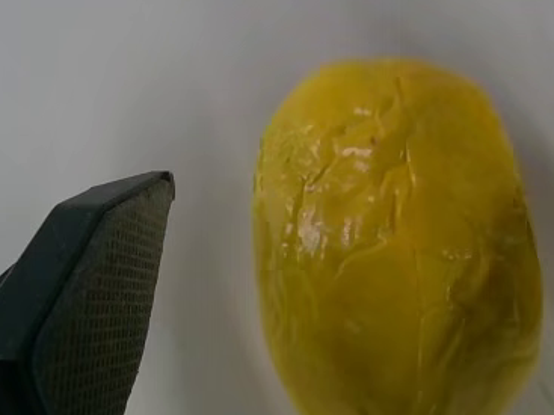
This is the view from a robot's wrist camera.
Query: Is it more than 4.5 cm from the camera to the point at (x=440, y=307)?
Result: Yes
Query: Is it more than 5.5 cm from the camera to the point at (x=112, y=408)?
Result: Yes
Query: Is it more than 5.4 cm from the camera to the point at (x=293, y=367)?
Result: Yes
